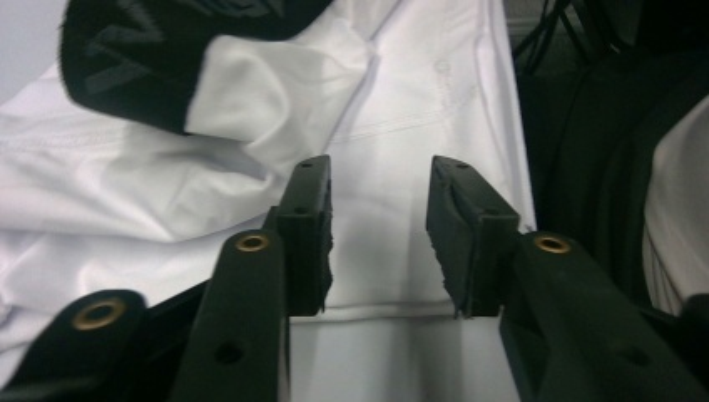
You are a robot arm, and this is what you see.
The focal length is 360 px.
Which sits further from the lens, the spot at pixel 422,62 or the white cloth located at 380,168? My answer is the spot at pixel 422,62.
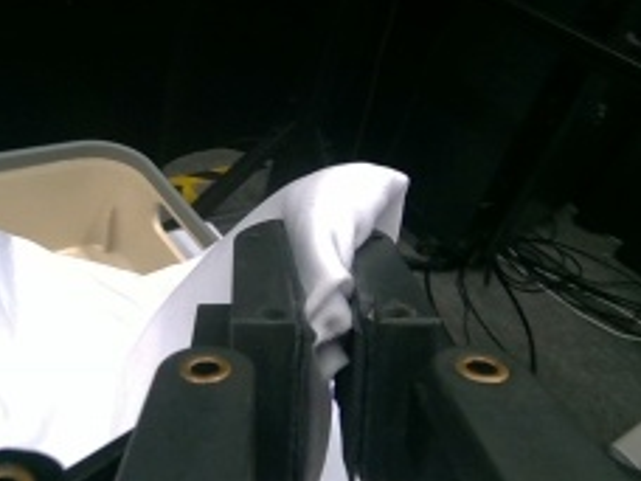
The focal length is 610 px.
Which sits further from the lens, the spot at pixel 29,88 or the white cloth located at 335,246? My answer is the spot at pixel 29,88.
